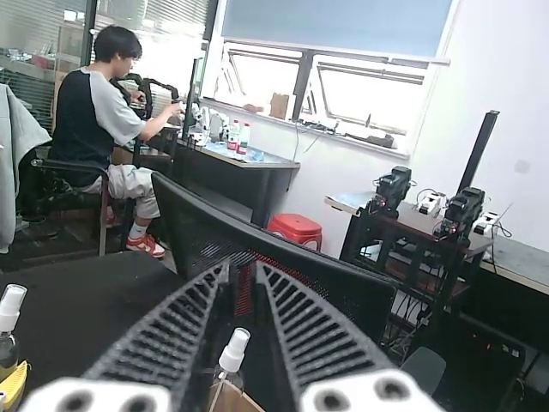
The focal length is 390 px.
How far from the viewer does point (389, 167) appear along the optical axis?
1.89m

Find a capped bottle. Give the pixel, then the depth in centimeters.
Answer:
(230, 355), 41.8 centimeters

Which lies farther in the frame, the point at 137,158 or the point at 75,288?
the point at 137,158

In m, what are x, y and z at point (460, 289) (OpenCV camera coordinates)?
(0.558, 0.257, 1.141)

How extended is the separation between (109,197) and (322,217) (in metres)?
1.09

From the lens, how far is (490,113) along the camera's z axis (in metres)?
1.27

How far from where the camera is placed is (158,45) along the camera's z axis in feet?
8.60

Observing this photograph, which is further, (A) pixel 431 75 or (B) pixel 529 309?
(A) pixel 431 75

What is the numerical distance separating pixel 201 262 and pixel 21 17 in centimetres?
237.5

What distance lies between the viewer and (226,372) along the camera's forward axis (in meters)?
0.42

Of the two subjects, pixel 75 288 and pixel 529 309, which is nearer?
pixel 75 288

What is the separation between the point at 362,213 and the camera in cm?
119.3

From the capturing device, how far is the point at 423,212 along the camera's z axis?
1351 millimetres

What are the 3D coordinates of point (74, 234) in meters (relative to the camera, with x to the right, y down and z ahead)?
(-0.995, 0.168, 1.988)

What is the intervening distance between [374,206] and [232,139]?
1.21 meters

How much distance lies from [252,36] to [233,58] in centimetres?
22.8

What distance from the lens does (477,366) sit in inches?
51.59

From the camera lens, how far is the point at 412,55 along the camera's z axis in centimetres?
188.9
